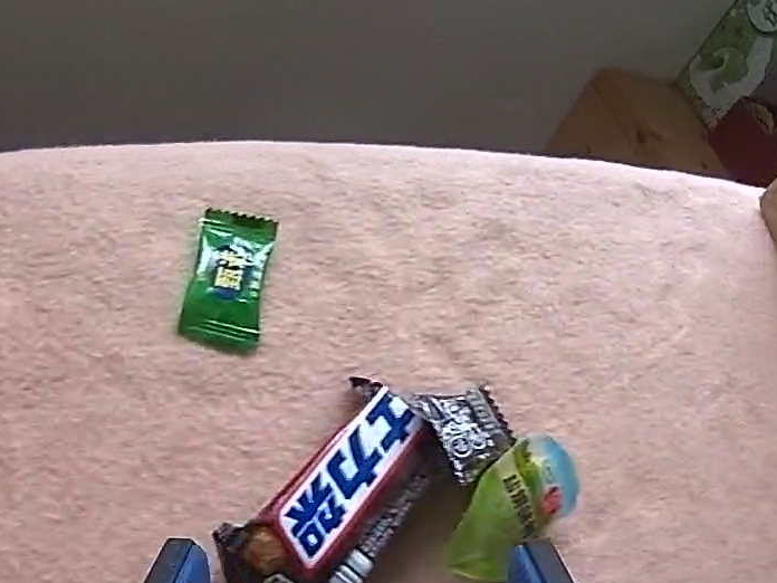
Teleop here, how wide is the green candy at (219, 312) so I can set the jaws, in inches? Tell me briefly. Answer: The span of the green candy at (219, 312) from edge to edge is 0.9 in.
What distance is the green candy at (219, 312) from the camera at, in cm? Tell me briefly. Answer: Along the camera's viewing axis, the green candy at (219, 312) is 20.3 cm out.
